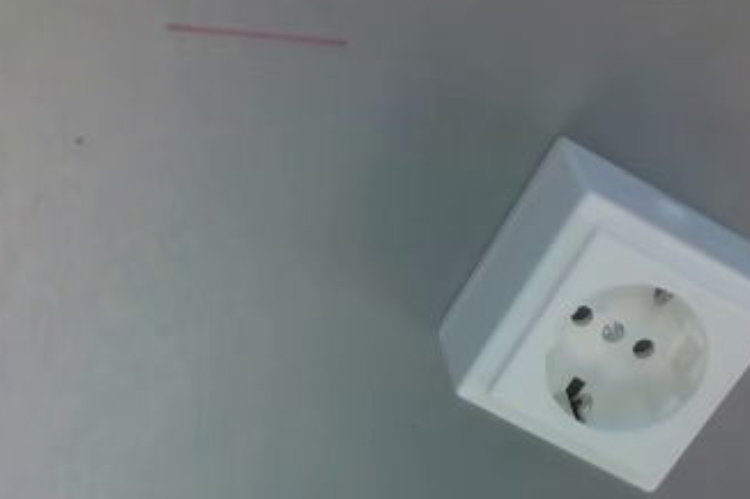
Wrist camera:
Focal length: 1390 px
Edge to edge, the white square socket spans 7 cm.
